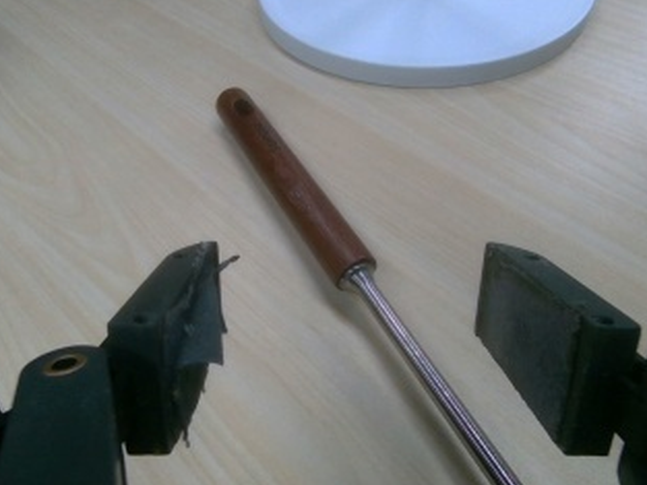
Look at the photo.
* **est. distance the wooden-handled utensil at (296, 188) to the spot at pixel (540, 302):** 11.9 centimeters
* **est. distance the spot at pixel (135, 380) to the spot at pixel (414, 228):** 14.3 centimeters
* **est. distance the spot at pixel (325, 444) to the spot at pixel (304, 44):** 20.7 centimeters
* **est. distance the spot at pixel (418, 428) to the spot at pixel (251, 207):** 11.3 centimeters
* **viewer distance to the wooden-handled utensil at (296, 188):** 18.4 centimeters
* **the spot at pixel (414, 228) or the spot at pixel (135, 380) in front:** the spot at pixel (135, 380)
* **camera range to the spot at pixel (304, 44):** 25.1 centimeters
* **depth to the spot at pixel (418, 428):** 14.6 centimeters
